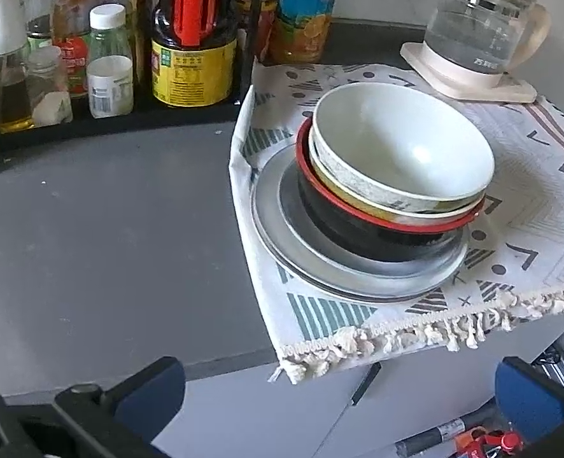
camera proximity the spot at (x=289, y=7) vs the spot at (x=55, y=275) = The spot at (x=55, y=275)
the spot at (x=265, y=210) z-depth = 397 mm
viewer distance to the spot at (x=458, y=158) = 386 mm
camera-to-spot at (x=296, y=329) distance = 372 mm
